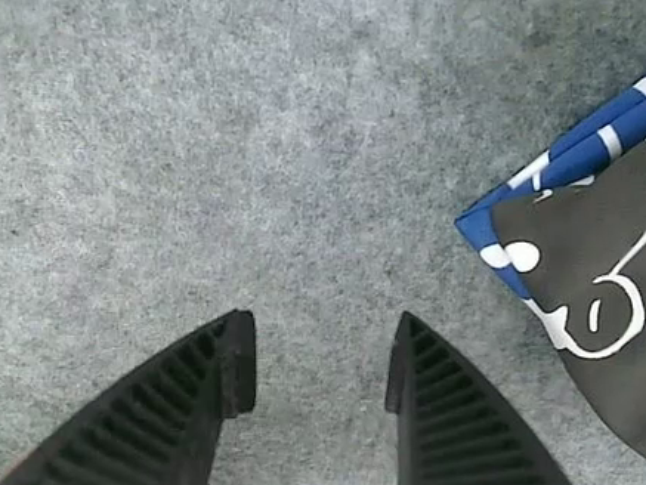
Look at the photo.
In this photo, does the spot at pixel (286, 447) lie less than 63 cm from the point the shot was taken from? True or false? True.
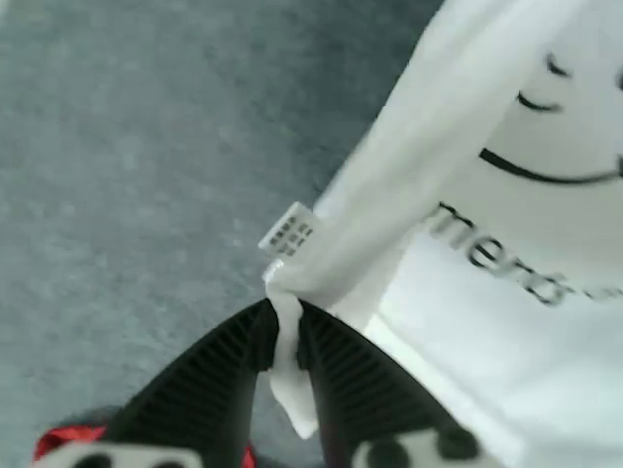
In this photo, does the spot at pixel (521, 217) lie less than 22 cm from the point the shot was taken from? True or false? True.
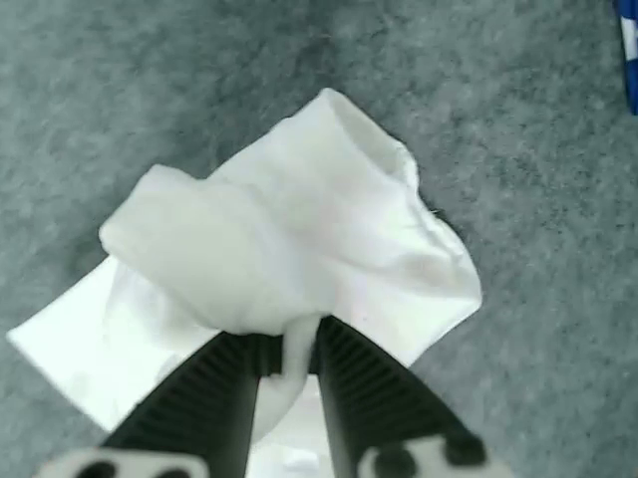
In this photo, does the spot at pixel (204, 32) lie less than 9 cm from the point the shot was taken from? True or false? False.
